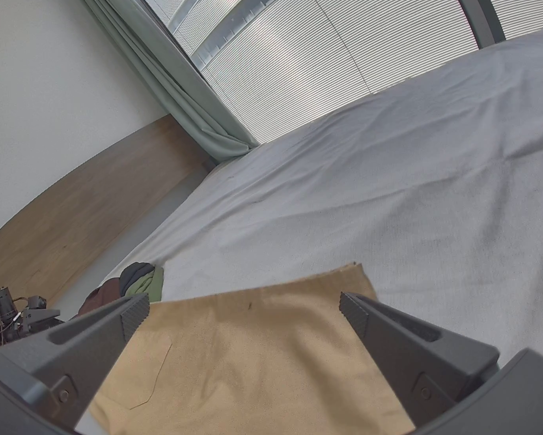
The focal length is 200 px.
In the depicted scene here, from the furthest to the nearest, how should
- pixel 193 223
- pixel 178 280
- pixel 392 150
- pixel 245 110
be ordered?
1. pixel 245 110
2. pixel 193 223
3. pixel 178 280
4. pixel 392 150

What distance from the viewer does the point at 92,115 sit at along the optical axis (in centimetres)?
75.5

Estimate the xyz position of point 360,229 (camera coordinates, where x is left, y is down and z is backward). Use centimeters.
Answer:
(-11.2, 1.7, -25.4)

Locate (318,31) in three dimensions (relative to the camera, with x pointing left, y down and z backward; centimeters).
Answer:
(-23.3, -79.1, -67.6)

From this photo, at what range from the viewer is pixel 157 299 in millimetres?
380

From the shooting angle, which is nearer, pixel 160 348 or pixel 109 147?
pixel 160 348

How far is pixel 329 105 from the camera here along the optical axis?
2.945ft

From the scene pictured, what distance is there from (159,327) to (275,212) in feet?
0.953

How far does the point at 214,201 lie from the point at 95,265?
0.636m

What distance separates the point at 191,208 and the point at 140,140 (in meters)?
0.568

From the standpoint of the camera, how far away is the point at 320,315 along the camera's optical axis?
19.1cm

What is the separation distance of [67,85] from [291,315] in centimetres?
144.4

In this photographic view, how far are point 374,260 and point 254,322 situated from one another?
0.146m

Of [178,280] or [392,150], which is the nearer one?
[392,150]

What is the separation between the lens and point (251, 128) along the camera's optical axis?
1.114 m

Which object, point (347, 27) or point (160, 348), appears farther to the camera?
point (347, 27)

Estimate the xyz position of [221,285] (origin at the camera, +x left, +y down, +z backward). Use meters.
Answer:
(0.079, 0.111, -0.320)

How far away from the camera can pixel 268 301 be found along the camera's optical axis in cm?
23.5

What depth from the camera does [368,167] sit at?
344 millimetres

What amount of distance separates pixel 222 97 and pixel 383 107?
33.96 inches

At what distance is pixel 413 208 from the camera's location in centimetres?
22.4

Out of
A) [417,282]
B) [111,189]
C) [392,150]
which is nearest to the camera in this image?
[417,282]

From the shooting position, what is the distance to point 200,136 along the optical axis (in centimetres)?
108.1
